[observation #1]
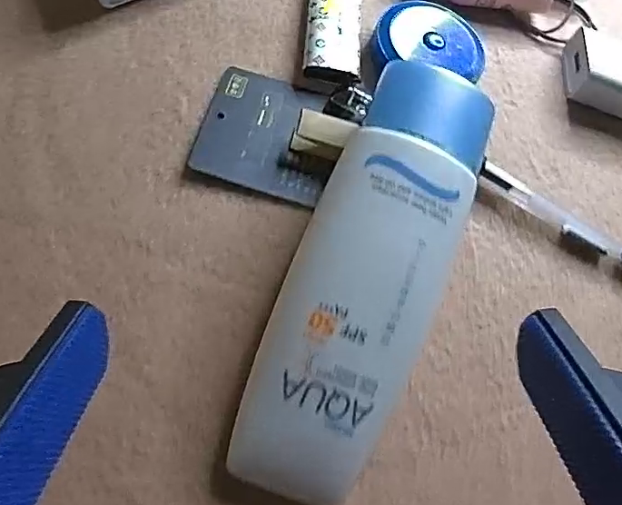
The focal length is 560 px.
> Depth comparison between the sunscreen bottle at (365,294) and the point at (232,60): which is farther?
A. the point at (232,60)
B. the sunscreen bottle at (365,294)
A
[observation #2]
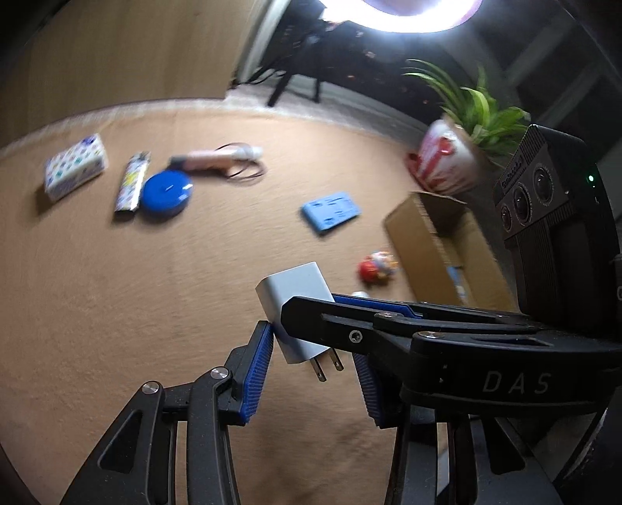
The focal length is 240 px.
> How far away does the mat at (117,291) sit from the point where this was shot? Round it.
6 inches
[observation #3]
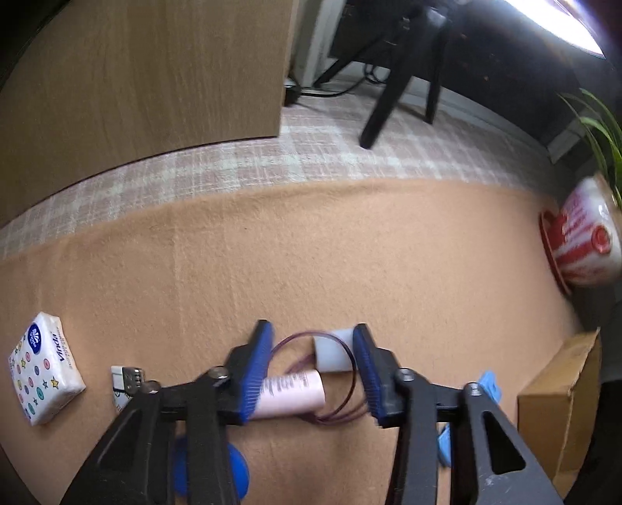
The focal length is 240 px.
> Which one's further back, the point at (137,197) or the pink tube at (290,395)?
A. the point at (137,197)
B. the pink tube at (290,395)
A
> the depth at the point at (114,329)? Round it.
4 inches
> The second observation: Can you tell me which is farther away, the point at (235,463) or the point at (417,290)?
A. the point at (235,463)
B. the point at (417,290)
B
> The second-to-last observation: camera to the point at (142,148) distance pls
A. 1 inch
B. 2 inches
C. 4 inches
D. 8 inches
D
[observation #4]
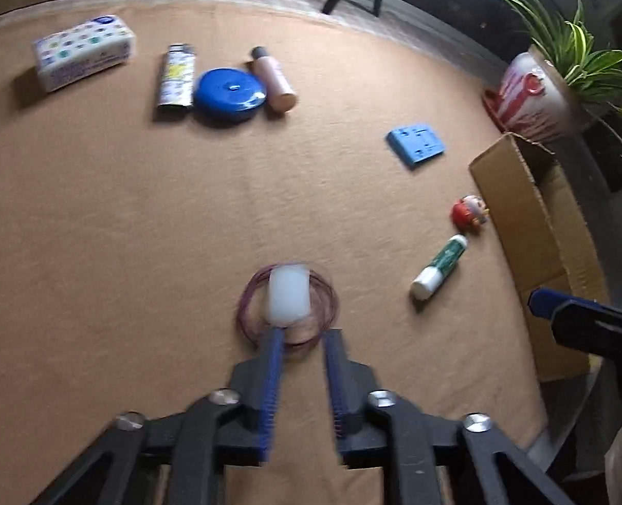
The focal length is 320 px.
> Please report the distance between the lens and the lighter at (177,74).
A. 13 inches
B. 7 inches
B
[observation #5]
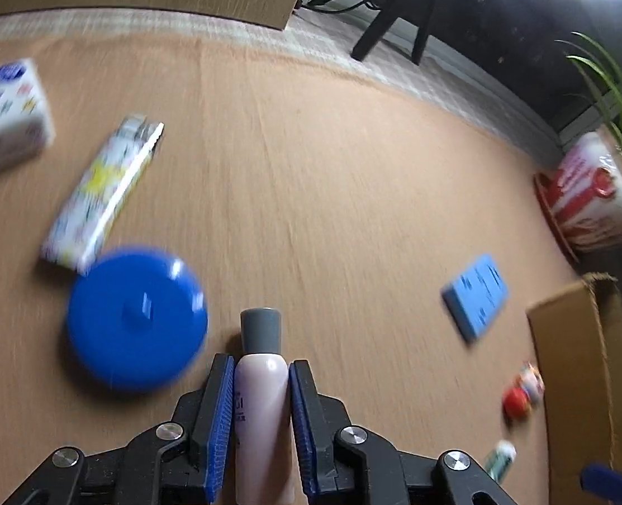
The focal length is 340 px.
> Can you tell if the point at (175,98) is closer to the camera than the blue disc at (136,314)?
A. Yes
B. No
B
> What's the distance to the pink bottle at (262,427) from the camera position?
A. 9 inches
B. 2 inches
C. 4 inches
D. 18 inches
C
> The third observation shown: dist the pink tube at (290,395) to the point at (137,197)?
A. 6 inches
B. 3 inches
A
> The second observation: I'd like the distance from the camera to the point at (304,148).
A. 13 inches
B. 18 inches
A
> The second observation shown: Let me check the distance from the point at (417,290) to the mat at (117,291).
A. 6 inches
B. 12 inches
B
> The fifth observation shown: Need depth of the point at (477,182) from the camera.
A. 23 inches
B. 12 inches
B
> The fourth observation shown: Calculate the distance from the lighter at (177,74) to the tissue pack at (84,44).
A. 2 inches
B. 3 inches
B
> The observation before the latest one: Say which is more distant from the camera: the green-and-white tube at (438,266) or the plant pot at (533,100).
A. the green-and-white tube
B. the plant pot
B
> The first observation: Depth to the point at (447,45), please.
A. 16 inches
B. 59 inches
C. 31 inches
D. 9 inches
D
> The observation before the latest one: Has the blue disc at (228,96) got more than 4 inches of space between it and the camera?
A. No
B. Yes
B
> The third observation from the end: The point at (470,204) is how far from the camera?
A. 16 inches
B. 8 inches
B
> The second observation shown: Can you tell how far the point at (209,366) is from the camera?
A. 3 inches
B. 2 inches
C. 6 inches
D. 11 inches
C
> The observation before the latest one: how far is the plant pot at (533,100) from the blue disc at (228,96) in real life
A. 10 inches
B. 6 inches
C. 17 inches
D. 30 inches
C
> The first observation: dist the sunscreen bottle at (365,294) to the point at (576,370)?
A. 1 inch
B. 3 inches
B
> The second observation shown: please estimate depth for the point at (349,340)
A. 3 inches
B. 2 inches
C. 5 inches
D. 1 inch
A
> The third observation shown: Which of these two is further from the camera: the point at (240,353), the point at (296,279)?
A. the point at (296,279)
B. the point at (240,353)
A
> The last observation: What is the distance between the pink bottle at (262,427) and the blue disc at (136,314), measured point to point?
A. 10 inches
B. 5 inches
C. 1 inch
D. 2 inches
D
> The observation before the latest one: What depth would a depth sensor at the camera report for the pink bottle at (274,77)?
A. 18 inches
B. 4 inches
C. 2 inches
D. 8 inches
D
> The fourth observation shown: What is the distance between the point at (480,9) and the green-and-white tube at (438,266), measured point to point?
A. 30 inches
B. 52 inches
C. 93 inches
A
